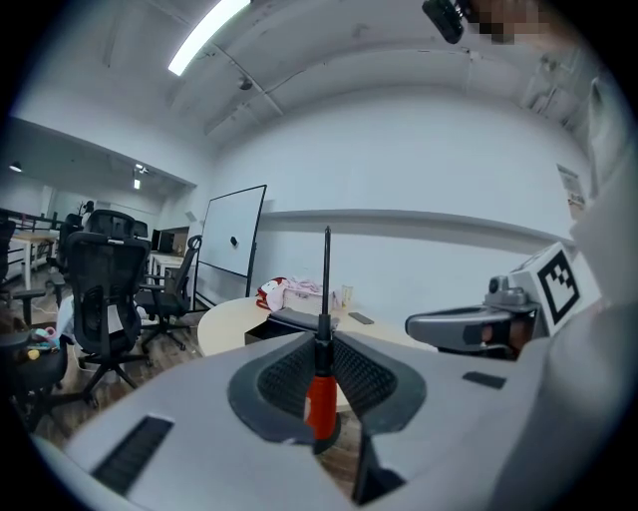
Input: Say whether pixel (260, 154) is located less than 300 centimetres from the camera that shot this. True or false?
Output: true
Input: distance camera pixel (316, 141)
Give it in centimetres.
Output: approx. 131.5 centimetres
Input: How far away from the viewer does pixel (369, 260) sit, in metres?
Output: approx. 1.099 metres
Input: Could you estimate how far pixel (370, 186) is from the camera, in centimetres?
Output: approx. 102.8 centimetres
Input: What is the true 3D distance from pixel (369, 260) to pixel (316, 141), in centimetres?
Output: approx. 128.8 centimetres
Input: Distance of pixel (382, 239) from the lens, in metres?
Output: approx. 1.077 metres
